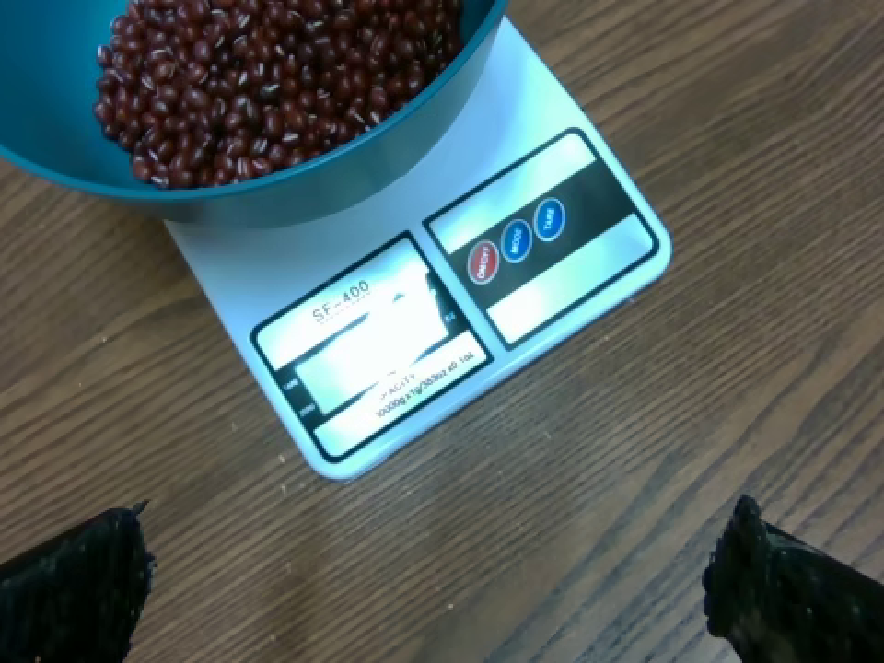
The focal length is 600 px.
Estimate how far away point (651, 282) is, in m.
0.22
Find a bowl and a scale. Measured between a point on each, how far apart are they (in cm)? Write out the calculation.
Bowl: pixel (2, 54), depth ≈ 17.4 cm
Scale: pixel (391, 302), depth ≈ 21.2 cm
Offset in the image plane ≈ 13.2 cm
Depth offset = 21.2 - 17.4 = 3.8 cm
Straight-line distance = sqrt(offset in the image plane^2 + depth offset^2) = sqrt(13.2^2 + 3.8^2) = 13.7 cm
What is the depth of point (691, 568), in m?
0.20
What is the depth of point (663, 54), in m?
0.25
